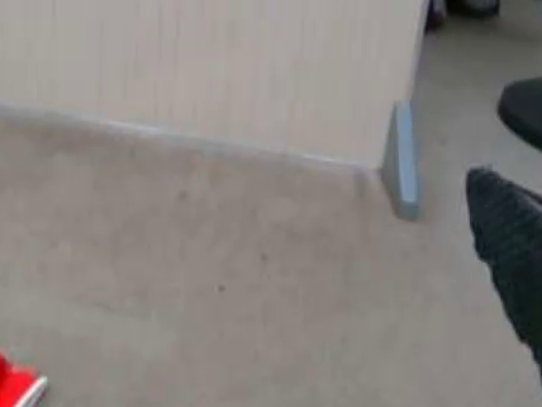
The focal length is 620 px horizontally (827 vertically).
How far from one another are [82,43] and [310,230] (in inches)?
19.51

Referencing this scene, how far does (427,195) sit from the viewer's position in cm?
116.5

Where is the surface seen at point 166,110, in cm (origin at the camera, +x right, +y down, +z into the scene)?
(-20.0, -13.2, 114.8)

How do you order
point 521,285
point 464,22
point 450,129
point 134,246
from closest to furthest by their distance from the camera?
point 521,285, point 134,246, point 450,129, point 464,22

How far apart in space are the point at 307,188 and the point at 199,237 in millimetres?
253

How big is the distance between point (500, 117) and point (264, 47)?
676mm

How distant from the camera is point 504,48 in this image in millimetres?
1993

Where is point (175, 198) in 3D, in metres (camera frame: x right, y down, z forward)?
(-0.160, -0.006, 1.006)

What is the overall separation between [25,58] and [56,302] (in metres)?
0.498

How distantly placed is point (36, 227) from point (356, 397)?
49.0 centimetres

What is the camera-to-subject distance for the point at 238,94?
114.0cm

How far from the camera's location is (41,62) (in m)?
1.111

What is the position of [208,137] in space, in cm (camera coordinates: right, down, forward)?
(-12.2, -9.5, 116.7)

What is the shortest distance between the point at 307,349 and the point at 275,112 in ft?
1.472

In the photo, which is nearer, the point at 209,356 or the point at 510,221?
the point at 510,221

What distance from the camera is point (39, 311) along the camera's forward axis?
2.446ft

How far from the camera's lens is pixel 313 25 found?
110.2 cm

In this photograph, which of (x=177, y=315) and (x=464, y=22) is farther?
(x=464, y=22)

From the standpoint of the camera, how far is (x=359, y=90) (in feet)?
3.748

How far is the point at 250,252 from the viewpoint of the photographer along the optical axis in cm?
92.7

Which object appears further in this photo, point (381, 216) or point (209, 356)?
point (381, 216)

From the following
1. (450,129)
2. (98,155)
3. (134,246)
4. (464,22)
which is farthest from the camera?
(464,22)

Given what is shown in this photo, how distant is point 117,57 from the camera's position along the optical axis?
3.652 feet
